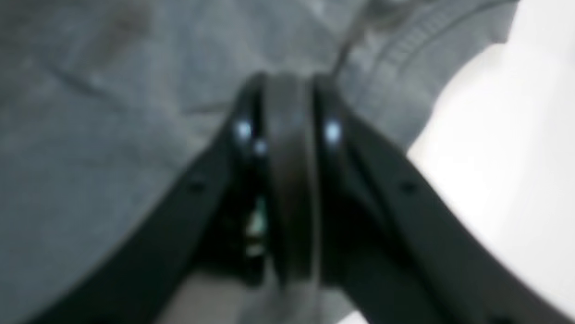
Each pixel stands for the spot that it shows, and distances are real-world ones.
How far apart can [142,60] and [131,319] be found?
11.4cm

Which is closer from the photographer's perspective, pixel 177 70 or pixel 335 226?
pixel 335 226

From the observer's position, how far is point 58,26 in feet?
0.49

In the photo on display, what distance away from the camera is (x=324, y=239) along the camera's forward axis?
0.325 feet

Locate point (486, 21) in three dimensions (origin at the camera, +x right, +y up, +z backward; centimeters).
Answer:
(8.6, 6.1, -21.4)

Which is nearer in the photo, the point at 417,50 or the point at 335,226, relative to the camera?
the point at 335,226

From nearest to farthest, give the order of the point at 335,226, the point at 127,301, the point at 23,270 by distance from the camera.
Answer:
the point at 127,301 → the point at 335,226 → the point at 23,270

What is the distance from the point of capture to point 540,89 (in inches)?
9.57

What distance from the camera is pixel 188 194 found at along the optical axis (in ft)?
0.27

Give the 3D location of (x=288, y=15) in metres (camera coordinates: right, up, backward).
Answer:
(0.001, 0.051, -0.174)

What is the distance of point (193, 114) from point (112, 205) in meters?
0.04

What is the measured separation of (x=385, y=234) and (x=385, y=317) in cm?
1.5

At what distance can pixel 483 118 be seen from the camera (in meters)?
0.23

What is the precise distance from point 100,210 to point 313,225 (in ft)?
0.27

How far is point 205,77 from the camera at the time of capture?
6.46 inches

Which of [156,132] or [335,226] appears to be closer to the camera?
[335,226]

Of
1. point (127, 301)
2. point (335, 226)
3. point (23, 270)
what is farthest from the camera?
point (23, 270)

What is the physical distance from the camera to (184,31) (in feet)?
0.53

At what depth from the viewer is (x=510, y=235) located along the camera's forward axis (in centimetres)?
23.4

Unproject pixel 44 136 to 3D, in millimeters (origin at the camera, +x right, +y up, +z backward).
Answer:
(-69, 7, -147)

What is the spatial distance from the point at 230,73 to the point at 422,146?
8.8 centimetres

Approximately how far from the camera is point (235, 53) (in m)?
0.17

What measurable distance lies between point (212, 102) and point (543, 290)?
189 millimetres
